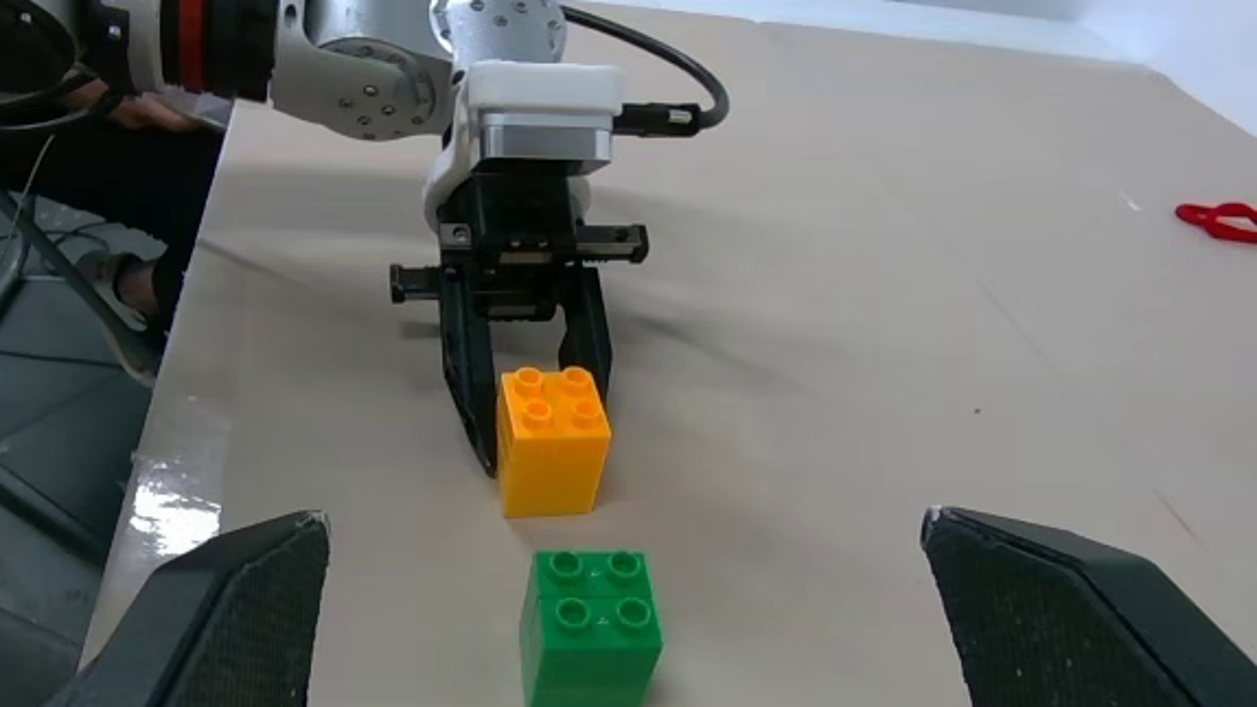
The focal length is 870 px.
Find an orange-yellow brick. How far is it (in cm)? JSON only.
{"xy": [552, 427], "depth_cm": 26.8}
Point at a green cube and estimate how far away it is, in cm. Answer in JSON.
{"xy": [592, 644], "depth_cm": 21.8}
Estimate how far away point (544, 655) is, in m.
0.216
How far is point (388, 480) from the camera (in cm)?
29.1
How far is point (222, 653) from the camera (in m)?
0.070
